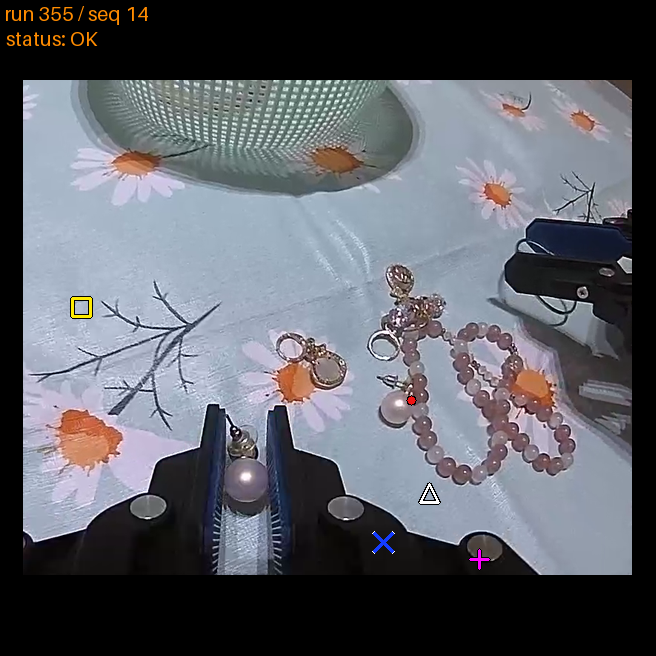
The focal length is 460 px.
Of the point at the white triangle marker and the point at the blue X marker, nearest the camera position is the point at the blue X marker.
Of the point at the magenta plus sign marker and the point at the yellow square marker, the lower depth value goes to the point at the magenta plus sign marker.
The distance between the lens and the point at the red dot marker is 16.9 cm.
